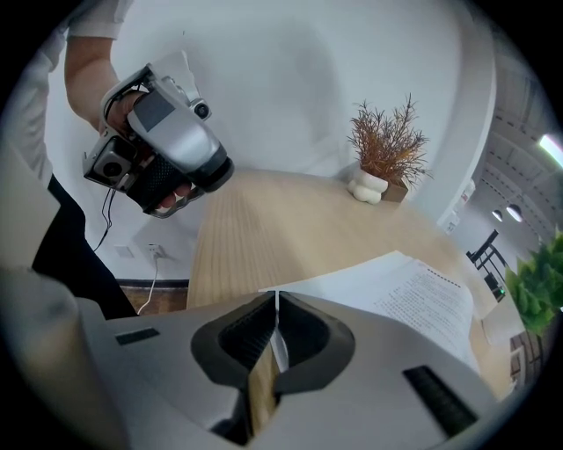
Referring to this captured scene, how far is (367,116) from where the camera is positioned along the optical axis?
239 mm

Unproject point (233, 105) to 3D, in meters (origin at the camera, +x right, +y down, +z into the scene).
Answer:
(-0.119, -0.317, 0.268)

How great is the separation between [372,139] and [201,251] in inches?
16.39

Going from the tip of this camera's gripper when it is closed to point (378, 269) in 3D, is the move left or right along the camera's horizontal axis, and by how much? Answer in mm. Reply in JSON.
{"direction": "right", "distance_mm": 144}

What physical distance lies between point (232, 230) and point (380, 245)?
0.799 feet

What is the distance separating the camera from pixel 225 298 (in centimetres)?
10.2

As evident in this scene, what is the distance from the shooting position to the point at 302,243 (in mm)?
174

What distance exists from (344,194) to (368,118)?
0.217m

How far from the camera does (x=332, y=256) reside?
0.536 ft

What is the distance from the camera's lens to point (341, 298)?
0.377 feet

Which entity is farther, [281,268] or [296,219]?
[296,219]

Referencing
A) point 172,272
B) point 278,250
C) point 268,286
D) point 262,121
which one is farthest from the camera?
point 172,272

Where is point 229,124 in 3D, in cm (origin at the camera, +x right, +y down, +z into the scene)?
(-13.5, -27.8, 29.7)

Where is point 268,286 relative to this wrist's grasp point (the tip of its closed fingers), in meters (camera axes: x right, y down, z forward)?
(-0.003, 0.003, 0.013)

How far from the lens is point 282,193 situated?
286 millimetres

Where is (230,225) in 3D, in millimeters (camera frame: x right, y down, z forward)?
(-66, -2, 178)

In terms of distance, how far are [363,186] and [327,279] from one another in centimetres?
31.4

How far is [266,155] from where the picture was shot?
38.3 cm

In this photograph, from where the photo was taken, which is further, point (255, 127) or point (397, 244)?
point (255, 127)

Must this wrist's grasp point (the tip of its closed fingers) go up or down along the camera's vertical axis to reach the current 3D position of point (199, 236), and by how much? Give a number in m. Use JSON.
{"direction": "up", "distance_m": 0.040}

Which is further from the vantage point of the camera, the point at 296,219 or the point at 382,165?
the point at 382,165

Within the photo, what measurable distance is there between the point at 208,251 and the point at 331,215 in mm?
216

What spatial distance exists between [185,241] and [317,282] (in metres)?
0.557

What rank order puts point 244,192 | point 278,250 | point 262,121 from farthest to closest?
point 262,121 > point 244,192 > point 278,250

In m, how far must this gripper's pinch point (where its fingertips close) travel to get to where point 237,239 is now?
0.078

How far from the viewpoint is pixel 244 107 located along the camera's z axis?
0.279 meters

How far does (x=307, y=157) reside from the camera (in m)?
0.423
